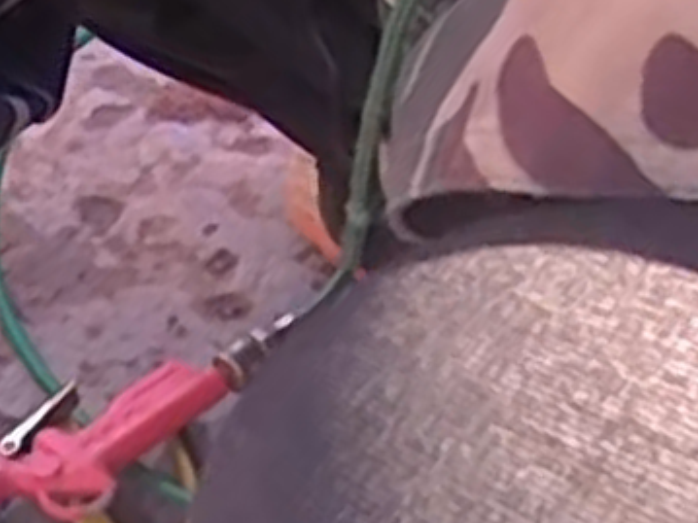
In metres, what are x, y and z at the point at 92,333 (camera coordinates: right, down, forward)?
(-0.140, 0.039, 0.748)

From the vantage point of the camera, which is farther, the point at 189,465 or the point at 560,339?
the point at 189,465

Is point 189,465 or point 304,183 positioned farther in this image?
point 304,183

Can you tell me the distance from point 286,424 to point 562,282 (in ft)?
0.116

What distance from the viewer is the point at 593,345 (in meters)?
0.146

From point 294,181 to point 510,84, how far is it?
0.616 meters

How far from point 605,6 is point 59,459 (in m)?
0.504

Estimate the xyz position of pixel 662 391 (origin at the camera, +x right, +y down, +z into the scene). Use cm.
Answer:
(3.2, 1.3, 14.1)

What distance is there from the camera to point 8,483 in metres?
0.634

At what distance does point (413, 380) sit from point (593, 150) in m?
0.047

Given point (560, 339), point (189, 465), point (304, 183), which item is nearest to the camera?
point (560, 339)

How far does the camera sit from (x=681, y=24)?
170 mm

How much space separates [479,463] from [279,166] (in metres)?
0.718

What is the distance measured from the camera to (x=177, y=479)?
2.150 ft

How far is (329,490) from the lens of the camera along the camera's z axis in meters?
0.148

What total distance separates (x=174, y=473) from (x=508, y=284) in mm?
522

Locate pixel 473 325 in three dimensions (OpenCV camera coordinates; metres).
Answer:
(0.014, 0.007, 0.153)

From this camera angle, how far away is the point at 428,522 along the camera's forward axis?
14.1 cm

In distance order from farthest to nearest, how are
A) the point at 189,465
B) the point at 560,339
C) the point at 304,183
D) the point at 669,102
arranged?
the point at 304,183 > the point at 189,465 > the point at 669,102 > the point at 560,339

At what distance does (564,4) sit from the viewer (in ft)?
0.609

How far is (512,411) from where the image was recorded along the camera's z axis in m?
0.143

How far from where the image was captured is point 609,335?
14.7 cm

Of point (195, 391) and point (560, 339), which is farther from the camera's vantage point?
point (195, 391)
